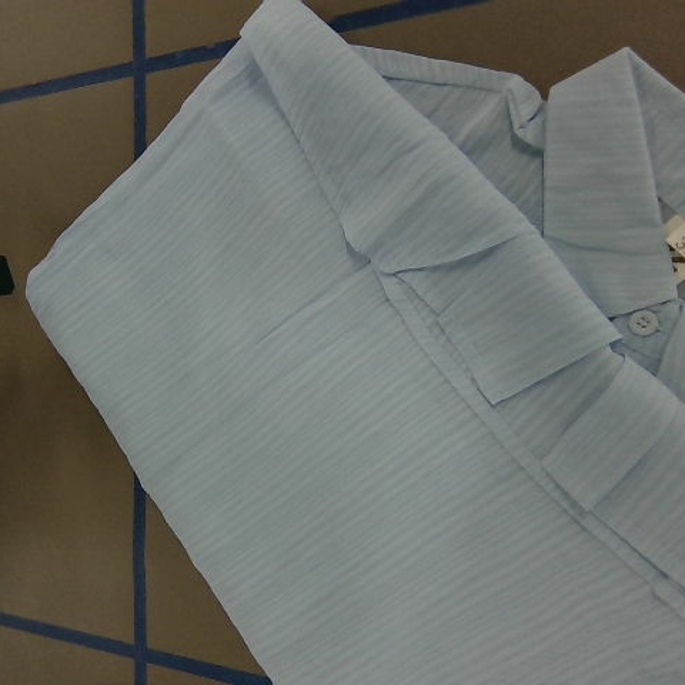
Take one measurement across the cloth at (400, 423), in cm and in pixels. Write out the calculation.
Actual size ≈ 27.2 cm
Opposite edges: (213, 588), (569, 275)
Apparent size = √((569 - 213)² + (588 - 275)²) = 474 px
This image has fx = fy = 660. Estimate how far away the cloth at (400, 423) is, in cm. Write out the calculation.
Distance = focal length × actual size / apparent size = 660 × 27.2 / 474 = 37.9 cm
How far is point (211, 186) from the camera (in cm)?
41.1
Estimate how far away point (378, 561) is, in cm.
37.0
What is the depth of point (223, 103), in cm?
40.6
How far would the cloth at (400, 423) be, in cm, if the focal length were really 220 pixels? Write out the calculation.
Distance = focal length × actual size / apparent size = 220 × 27.2 / 474 = 12.6 cm
